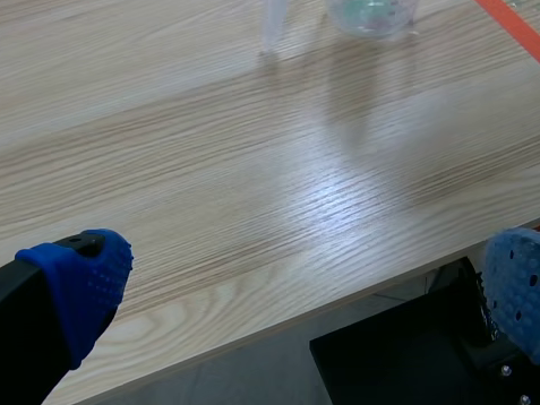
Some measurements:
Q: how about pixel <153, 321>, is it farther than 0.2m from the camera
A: Yes.
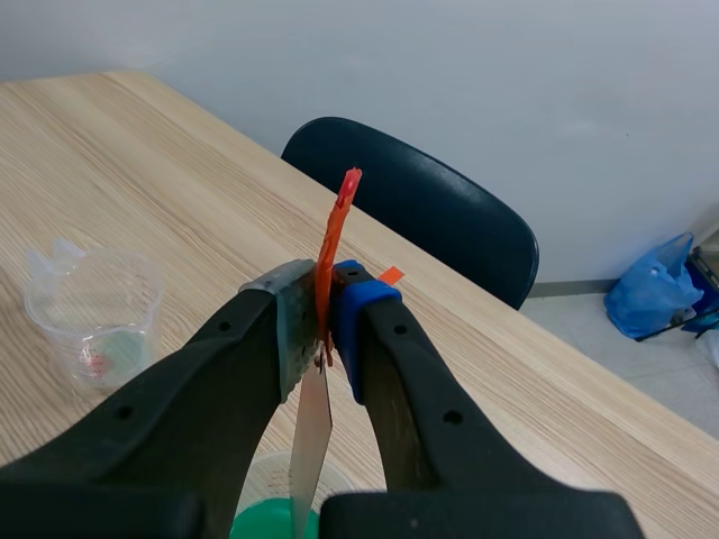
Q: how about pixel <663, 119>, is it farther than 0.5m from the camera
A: Yes.
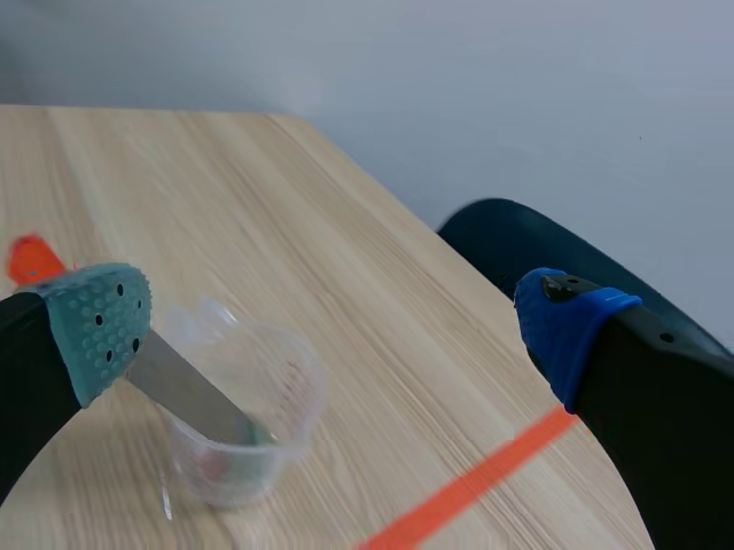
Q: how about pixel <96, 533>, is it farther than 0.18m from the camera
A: Yes.
